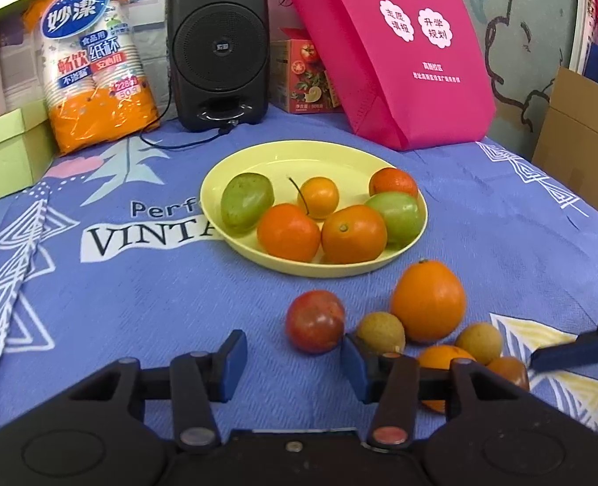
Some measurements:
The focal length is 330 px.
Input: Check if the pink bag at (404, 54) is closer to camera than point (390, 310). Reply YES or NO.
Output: NO
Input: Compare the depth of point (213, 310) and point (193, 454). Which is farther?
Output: point (213, 310)
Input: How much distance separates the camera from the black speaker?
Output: 34 centimetres
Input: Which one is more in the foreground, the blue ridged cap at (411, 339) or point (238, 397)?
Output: no blue ridged cap in this image
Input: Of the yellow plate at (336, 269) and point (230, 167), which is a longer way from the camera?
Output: point (230, 167)
